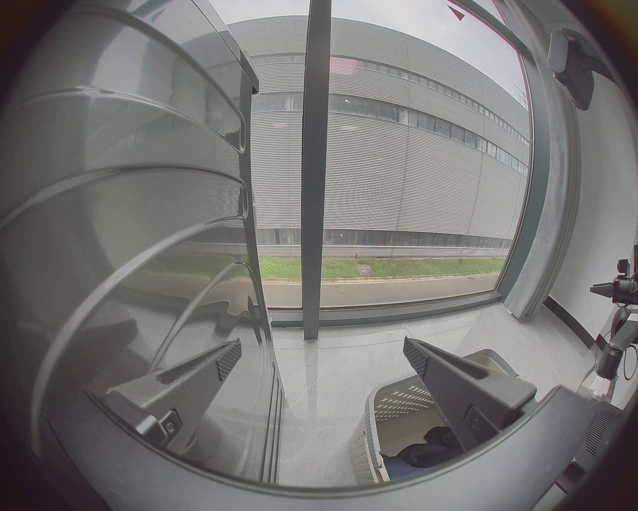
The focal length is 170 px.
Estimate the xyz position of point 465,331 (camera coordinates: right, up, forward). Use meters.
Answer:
(0.819, -0.427, 0.736)

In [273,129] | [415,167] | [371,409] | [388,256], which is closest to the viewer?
[371,409]

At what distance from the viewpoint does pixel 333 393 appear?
52.1 cm

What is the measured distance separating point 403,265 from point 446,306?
446 millimetres

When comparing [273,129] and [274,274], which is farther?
[274,274]

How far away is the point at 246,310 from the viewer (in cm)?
22.4

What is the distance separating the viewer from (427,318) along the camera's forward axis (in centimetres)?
86.0

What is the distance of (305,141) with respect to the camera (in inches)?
17.36

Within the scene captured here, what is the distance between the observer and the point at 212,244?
0.14 metres

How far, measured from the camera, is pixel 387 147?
0.58 m

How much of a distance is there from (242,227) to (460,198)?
3.148ft

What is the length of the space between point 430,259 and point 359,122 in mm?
731

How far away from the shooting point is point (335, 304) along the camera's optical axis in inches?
34.70

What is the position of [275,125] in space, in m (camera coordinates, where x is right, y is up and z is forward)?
(-0.147, 0.440, 0.496)

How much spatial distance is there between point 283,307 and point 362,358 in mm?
450

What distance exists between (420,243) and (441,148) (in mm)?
455

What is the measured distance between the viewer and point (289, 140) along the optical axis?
515mm

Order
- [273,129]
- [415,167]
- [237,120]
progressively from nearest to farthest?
[237,120] → [273,129] → [415,167]

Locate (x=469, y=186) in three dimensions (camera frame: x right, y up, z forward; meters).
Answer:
(0.760, 0.343, 0.660)

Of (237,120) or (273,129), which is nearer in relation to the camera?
(237,120)

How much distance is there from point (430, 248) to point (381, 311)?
415 millimetres

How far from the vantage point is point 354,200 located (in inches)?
26.23
